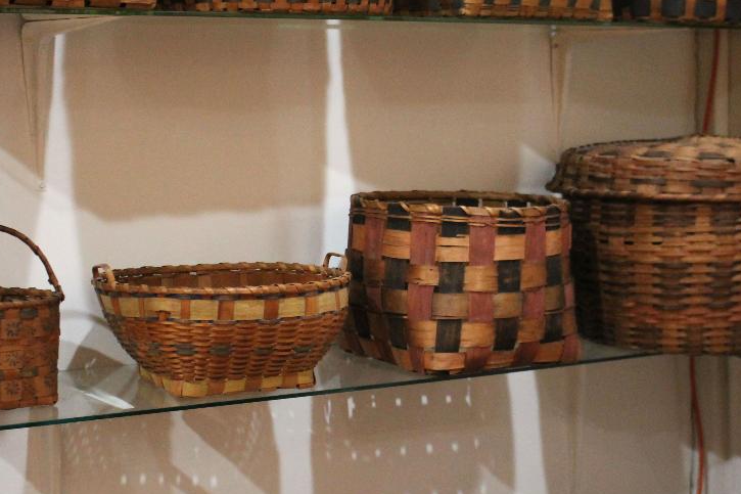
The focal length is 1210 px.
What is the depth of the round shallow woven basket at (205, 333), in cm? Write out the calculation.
Edges: (103, 317), (348, 304)
Real span ≈ 28.7 cm
Span in pixels = √((348 − 103)² + (317 − 304)²) = 245 px
Distance from the camera = focal length × real span / span in pixels = 1210 × 28.7 / 245 = 141.7 cm
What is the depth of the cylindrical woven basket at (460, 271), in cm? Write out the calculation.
Edges: (349, 281), (573, 281)
Real span ≈ 28.5 cm
Span in pixels = 573 − 349 = 224 px
Distance from the camera = focal length × real span / span in pixels = 1210 × 28.5 / 224 = 154.0 cm
